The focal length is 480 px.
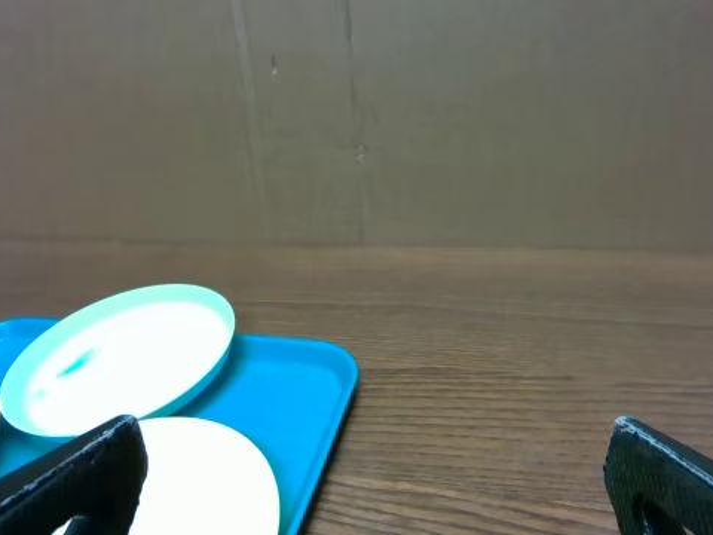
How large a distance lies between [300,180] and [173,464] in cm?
40.6

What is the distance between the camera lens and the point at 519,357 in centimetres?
40.5

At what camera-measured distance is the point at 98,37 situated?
0.624 meters

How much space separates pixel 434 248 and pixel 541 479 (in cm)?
36.6

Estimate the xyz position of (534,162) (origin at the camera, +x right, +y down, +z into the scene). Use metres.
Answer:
(0.210, -0.123, 0.560)

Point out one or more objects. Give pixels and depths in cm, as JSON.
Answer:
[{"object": "light blue plate", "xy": [118, 364], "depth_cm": 43.7}, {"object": "cardboard wall", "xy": [498, 121], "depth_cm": 55.1}, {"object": "tray", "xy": [303, 388], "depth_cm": 39.2}]

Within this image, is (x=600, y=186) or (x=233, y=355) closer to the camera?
(x=233, y=355)

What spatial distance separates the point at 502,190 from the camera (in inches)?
22.96

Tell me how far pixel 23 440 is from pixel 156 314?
0.517 feet

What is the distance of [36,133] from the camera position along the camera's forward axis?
712 mm

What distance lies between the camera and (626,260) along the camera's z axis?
544 mm

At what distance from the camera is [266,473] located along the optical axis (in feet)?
0.963

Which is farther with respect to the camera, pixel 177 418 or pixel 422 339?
pixel 422 339

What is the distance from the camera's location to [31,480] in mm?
68

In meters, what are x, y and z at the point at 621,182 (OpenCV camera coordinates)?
(0.308, -0.099, 0.546)

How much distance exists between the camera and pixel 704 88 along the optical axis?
0.485 m

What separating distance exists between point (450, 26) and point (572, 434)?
0.428 m

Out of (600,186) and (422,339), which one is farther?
(600,186)
